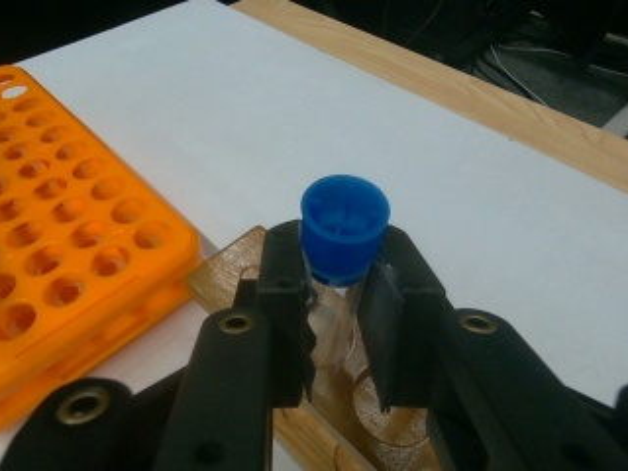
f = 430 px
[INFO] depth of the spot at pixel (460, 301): 9.4 inches
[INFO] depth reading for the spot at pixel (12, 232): 7.9 inches
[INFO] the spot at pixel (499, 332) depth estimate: 2.7 inches
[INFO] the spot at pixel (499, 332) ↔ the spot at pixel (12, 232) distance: 8.7 inches
